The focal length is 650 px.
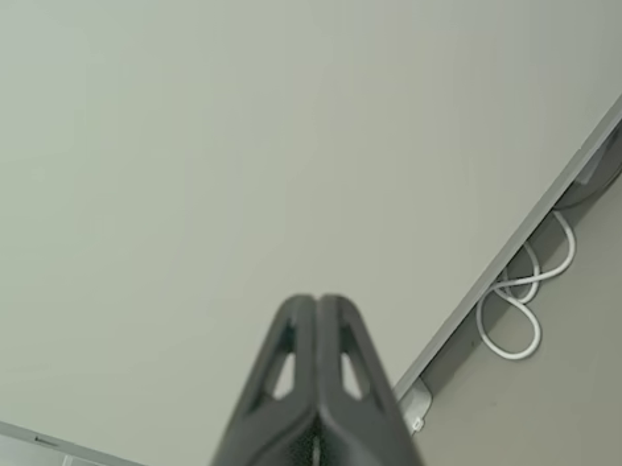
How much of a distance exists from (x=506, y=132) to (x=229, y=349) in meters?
0.457

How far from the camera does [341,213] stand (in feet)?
2.601

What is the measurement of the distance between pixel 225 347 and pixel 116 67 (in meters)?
0.391

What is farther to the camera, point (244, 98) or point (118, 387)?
point (118, 387)

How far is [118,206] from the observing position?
768 mm

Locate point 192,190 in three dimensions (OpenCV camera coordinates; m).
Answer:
(-0.141, -0.049, 0.766)

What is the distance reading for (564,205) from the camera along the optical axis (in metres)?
0.871

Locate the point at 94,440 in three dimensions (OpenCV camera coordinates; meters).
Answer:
(-0.327, 0.312, 0.950)

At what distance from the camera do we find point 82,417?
36.53 inches

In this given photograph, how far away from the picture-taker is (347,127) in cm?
73.9

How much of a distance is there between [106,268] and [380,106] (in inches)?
15.39

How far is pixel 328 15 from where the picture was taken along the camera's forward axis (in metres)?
0.681

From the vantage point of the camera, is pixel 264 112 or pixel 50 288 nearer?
pixel 264 112

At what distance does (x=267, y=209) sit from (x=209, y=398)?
1.042 feet

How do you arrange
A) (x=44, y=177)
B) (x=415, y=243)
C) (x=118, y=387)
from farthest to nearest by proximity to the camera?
(x=118, y=387)
(x=415, y=243)
(x=44, y=177)

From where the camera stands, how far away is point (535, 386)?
785 millimetres

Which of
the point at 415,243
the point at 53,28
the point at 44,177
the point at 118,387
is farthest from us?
the point at 118,387

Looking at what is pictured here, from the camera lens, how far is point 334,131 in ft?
2.433

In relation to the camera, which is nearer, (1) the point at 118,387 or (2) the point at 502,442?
(2) the point at 502,442

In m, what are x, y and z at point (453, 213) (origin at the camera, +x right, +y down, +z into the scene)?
(0.176, -0.025, 0.803)

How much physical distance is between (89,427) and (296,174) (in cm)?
50.3

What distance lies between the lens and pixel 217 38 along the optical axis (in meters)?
0.685

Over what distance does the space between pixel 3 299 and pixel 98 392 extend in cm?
19.0
